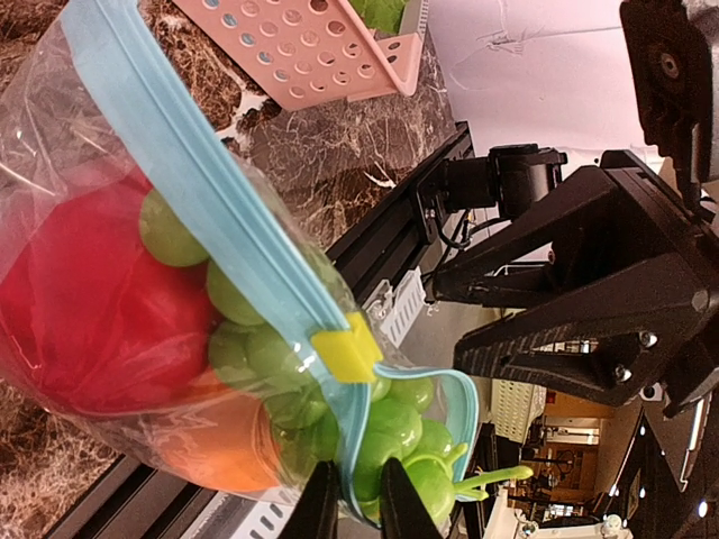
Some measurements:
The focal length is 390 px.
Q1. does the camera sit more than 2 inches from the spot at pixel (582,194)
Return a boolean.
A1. true

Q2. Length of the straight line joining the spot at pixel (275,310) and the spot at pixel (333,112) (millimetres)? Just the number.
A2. 242

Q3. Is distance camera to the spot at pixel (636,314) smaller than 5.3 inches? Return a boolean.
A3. true

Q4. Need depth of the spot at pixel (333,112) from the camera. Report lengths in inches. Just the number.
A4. 10.9

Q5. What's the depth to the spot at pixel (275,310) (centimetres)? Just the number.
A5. 7.1

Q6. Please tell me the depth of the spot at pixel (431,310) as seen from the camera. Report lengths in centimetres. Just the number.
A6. 43.1

